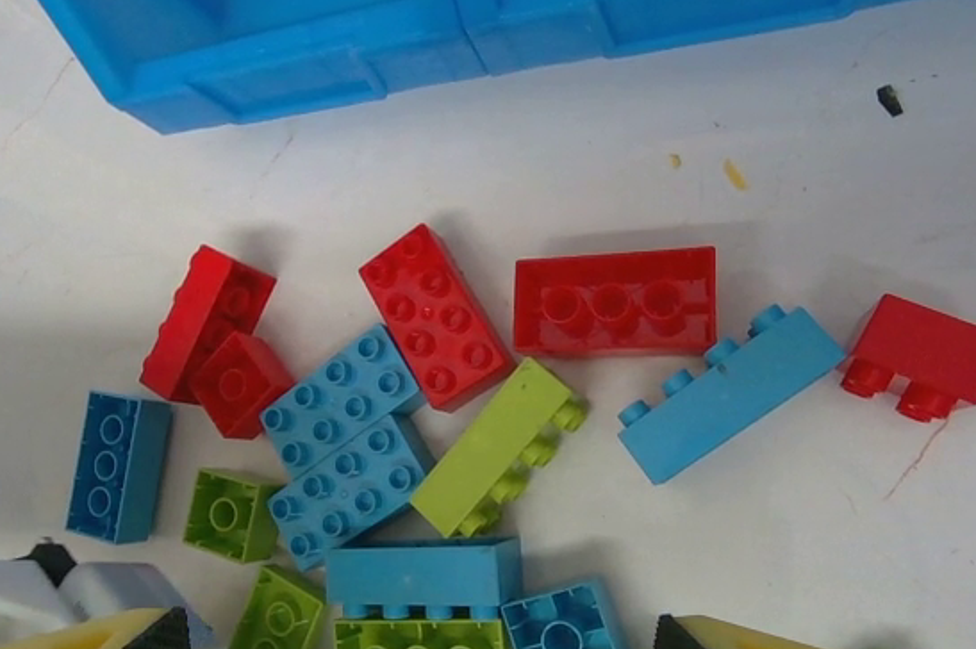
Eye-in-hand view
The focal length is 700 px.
How long is the blue brick seen at (785, 353), as best you can tell? Use a full sentence.
The estimated length of the blue brick seen at (785, 353) is 2.5 inches.
How wide should I open the fingers to get around the blue brick seen at (785, 353)? Use a full sentence.
The real width of the blue brick seen at (785, 353) is roughly 0.9 inches.
